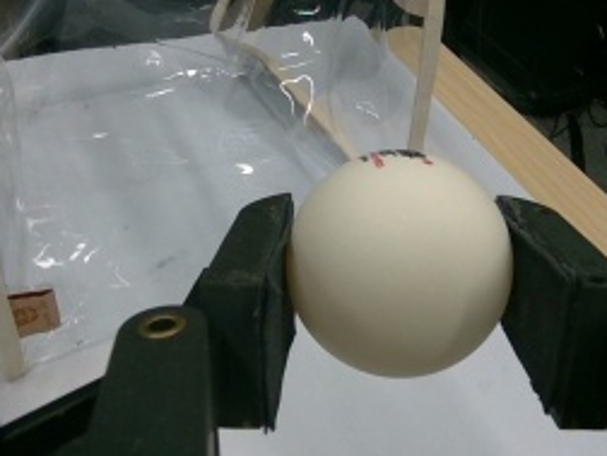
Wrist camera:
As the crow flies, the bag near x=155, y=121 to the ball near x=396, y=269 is 14.1 inches.
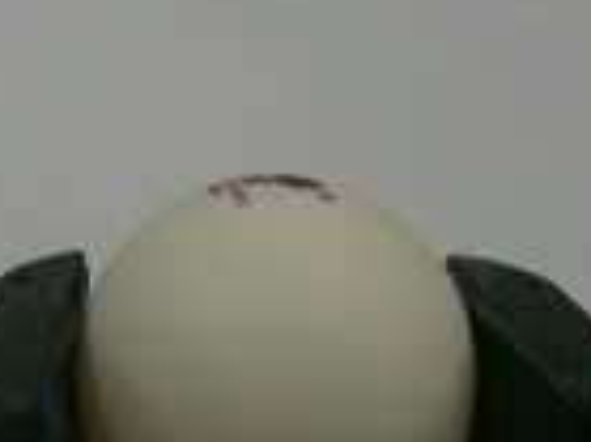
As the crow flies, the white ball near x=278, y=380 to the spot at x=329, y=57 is 7.1 inches.
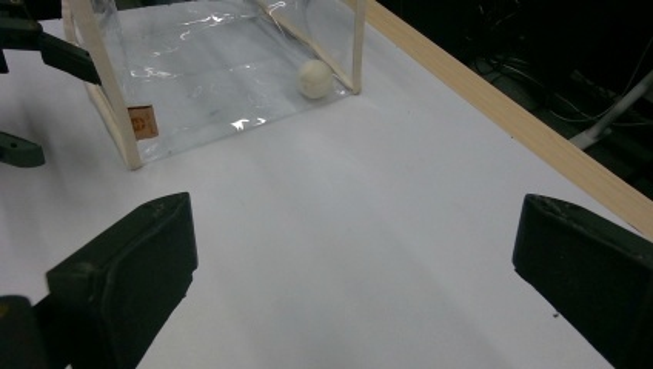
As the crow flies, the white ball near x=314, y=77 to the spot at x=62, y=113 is 9.5 inches.
